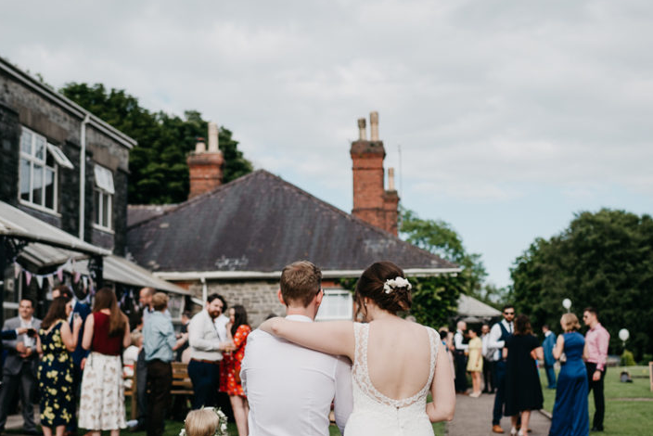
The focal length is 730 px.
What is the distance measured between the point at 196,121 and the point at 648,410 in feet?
124

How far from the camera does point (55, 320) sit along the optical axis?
29.8ft

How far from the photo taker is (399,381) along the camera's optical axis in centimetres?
340

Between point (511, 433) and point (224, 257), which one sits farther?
point (224, 257)

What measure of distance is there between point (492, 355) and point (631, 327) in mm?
38609

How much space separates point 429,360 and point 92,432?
6432mm

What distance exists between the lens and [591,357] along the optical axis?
11695 mm

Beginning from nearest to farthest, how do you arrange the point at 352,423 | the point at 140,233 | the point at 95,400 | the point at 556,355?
the point at 352,423 < the point at 95,400 < the point at 556,355 < the point at 140,233

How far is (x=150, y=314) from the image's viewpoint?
10211mm

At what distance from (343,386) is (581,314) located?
171 ft

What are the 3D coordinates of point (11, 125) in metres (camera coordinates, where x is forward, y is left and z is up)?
(16.64, 7.11, 2.07)

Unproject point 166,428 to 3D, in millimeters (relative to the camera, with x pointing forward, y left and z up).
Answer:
(11674, 2596, -3411)

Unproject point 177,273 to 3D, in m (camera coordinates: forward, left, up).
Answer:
(23.86, 4.88, -1.82)

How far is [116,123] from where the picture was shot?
43.5m

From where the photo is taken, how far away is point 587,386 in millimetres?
11357

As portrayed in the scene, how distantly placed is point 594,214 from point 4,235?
5386 centimetres

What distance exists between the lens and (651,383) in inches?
825

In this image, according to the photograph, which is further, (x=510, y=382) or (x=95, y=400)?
(x=510, y=382)

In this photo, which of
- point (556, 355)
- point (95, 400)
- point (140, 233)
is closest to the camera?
point (95, 400)

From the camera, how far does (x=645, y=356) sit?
166ft

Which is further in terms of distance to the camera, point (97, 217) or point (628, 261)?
point (628, 261)

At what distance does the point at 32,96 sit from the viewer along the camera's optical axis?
58.1ft

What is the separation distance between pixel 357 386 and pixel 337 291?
20.0 metres
